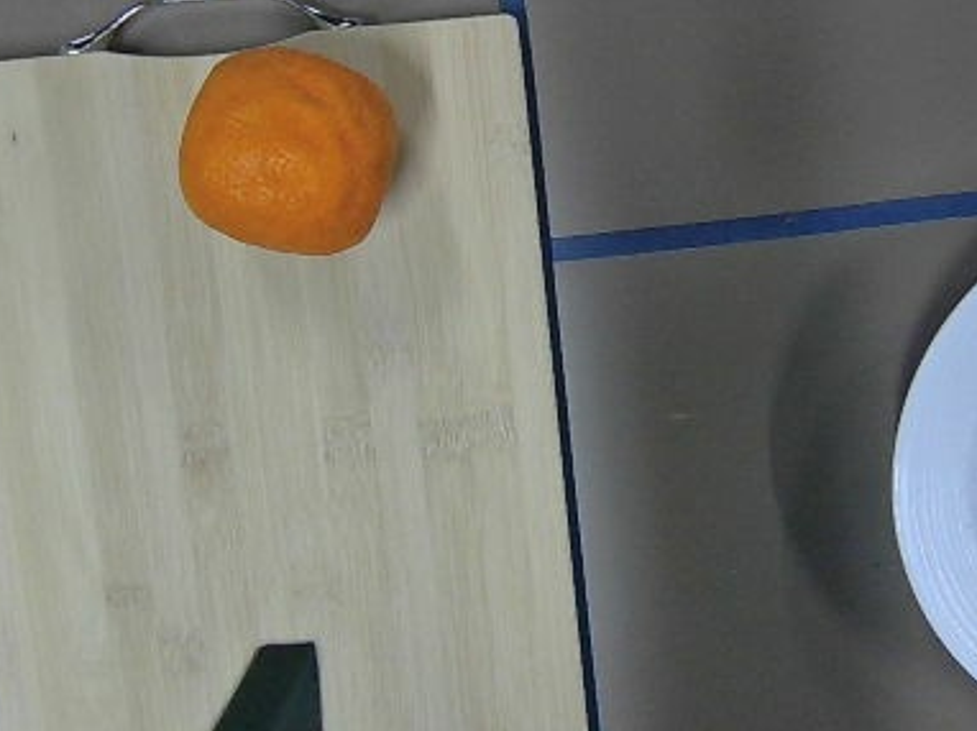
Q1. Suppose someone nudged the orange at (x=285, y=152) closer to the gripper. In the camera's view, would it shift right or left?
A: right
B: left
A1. A

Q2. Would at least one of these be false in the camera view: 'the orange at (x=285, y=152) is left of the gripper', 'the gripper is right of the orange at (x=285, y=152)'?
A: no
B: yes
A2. A

